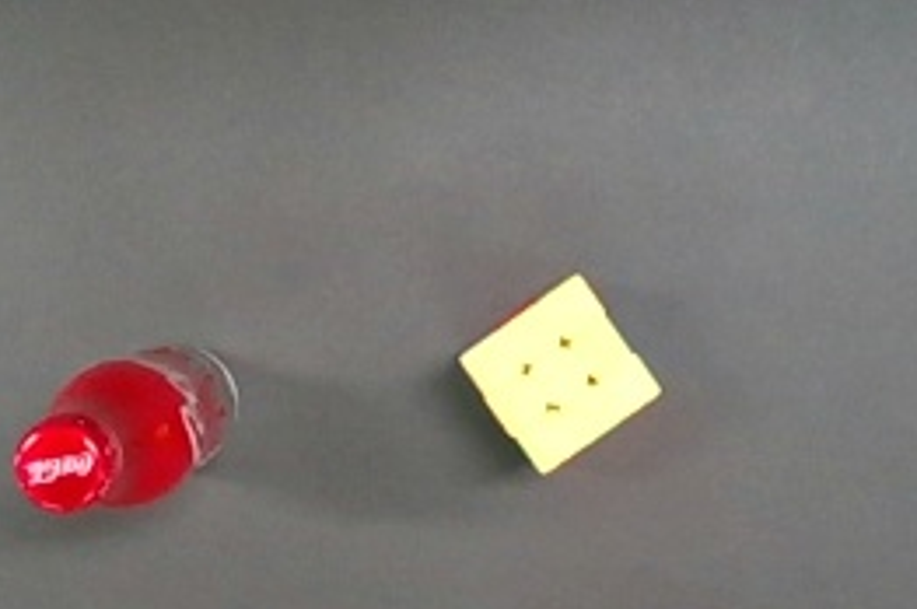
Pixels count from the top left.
Tell me if the cube seen at column 561, row 379 would slide into a 4 centimetres opening without touching the sides. Write 1 for yes and 0 for no. Answer: 0
Looking at this photo, what's the depth of the red cap (cm)? Answer: ~39.4 centimetres
How far should the jaws open to grab the red cap (cm)? Answer: ~3.0 centimetres
Can you tell me which is farther away, the cube seen at column 561, row 379 or the bottle? Answer: the cube
